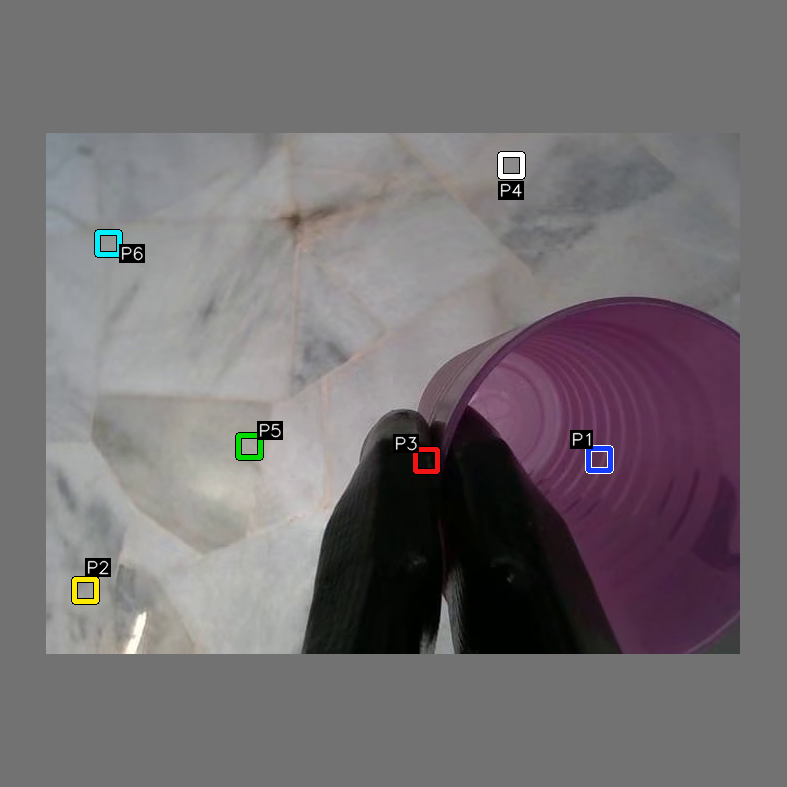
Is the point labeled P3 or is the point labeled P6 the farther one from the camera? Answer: Comparing the point labeled P3 with the point labeled P6, the object at greater depth is the point labeled P6.
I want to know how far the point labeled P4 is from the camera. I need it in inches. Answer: Seen from the camera, the point labeled P4 lies at a depth of 29.6 in.
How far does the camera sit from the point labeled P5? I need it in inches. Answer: The point labeled P5 sits 30.4 in from the camera.
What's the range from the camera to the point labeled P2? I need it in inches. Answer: The point labeled P2 is at a depth of 31.8 in.
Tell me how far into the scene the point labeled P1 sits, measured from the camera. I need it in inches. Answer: The point labeled P1 appears at a camera distance of 5.4 in.
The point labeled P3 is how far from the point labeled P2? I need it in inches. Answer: From the point labeled P2 to the point labeled P3 it is 39.5 in.
